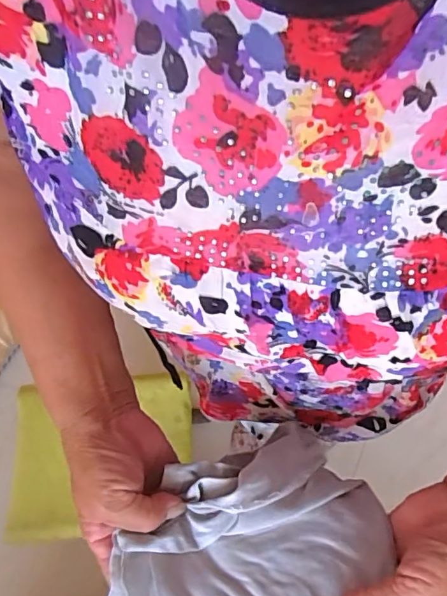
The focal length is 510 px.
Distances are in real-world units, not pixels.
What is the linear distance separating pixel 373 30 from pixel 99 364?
0.854 feet

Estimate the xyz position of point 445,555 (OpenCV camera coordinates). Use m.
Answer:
(0.122, 0.142, 0.258)

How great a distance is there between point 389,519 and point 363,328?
170 millimetres

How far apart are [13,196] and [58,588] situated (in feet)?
3.599

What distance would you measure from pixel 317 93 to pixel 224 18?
3.5 centimetres

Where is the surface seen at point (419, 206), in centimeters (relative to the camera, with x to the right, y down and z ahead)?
(7.2, -3.3, 18.4)

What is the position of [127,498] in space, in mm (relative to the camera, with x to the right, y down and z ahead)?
(-58, 123, 302)

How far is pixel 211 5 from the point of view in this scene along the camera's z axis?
15.9 centimetres

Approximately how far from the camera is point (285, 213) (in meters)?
0.198

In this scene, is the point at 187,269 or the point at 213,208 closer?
the point at 213,208

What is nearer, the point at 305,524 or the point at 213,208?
the point at 213,208

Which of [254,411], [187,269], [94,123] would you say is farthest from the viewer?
[254,411]

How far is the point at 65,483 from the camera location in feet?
3.009

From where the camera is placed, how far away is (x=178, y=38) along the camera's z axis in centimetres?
17.0

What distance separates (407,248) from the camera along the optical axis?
19.4 centimetres

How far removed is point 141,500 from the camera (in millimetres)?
308

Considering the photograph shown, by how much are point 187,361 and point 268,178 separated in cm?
23.5

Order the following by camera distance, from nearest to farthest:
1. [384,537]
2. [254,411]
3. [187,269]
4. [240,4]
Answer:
[240,4] → [187,269] → [384,537] → [254,411]

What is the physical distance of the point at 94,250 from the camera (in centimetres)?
25.2

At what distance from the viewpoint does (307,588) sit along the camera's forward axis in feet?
0.962

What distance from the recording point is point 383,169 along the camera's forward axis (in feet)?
0.573

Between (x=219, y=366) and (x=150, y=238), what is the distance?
16.9cm
